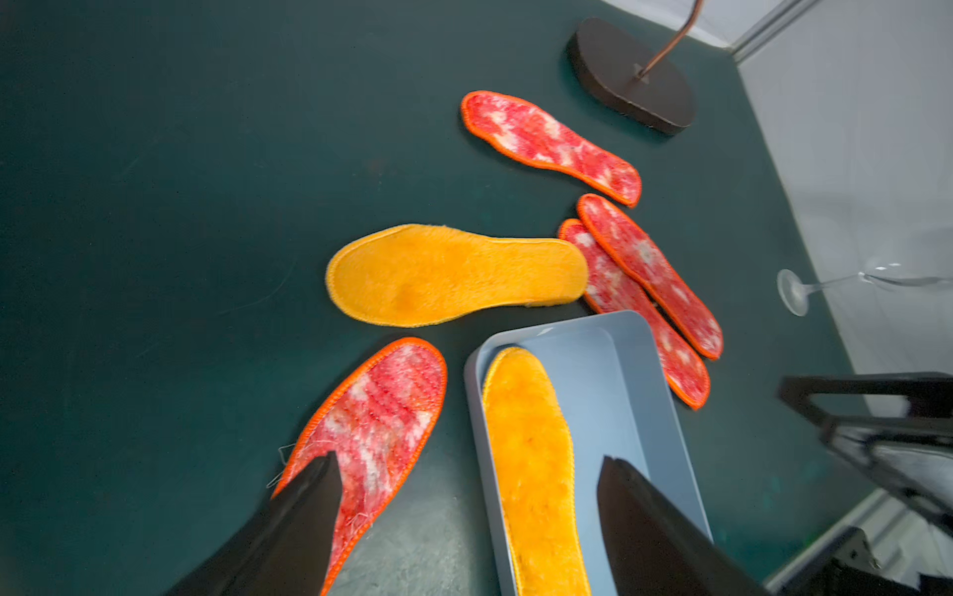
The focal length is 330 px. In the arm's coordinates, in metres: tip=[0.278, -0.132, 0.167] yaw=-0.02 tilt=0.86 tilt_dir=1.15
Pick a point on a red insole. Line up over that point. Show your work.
Red insole: pixel (375, 420)
Where the gripper would land: (380, 434)
Offset right in the picture ≈ -0.004 m
Offset up in the picture ≈ 0.008 m
Picture right, in the arm's axes = (cos(yaw), sin(yaw)) = (cos(-0.02), sin(-0.02)) = (1.000, -0.020)
Picture up, in the arm's axes = (-sin(yaw), cos(yaw)) = (0.020, 1.000)
Move = offset right · picture right + offset up · picture up = -0.004 · (1.000, -0.020) + 0.008 · (0.020, 1.000) = (-0.004, 0.008) m
Goal = tip + move = (0.278, -0.132) + (-0.004, 0.008) = (0.274, -0.124) m
Distance to move = √((-0.004)² + 0.008²) = 0.009 m
Lined up before moving (within 0.02 m)? 0.009 < 0.02, so yes
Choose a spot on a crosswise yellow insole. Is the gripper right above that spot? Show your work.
Crosswise yellow insole: pixel (531, 441)
Where the gripper would land: (380, 434)
Offset right in the picture ≈ 0.117 m
Offset up in the picture ≈ -0.010 m
Picture right, in the arm's axes = (cos(yaw), sin(yaw)) = (cos(-0.02), sin(-0.02)) = (1.000, -0.020)
Picture up, in the arm's axes = (-sin(yaw), cos(yaw)) = (0.020, 1.000)
Move = offset right · picture right + offset up · picture up = 0.117 · (1.000, -0.020) + (-0.010) · (0.020, 1.000) = (0.117, -0.012) m
Goal = tip + move = (0.278, -0.132) + (0.117, -0.012) = (0.395, -0.144) m
Distance to move = √(0.117² + (-0.012)²) = 0.118 m
Lined up (within 0.02 m)? 0.118 ≥ 0.02, so no
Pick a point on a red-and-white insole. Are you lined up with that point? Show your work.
Red-and-white insole: pixel (527, 135)
Where the gripper would land: (380, 434)
Offset right in the picture ≈ 0.134 m
Offset up in the picture ≈ 0.273 m
Picture right, in the arm's axes = (cos(yaw), sin(yaw)) = (cos(-0.02), sin(-0.02)) = (1.000, -0.020)
Picture up, in the arm's axes = (-sin(yaw), cos(yaw)) = (0.020, 1.000)
Move = offset right · picture right + offset up · picture up = 0.134 · (1.000, -0.020) + 0.273 · (0.020, 1.000) = (0.139, 0.270) m
Goal = tip + move = (0.278, -0.132) + (0.139, 0.270) = (0.417, 0.138) m
Distance to move = √(0.139² + 0.270²) = 0.304 m
Lined up (within 0.02 m)? 0.304 ≥ 0.02, so no
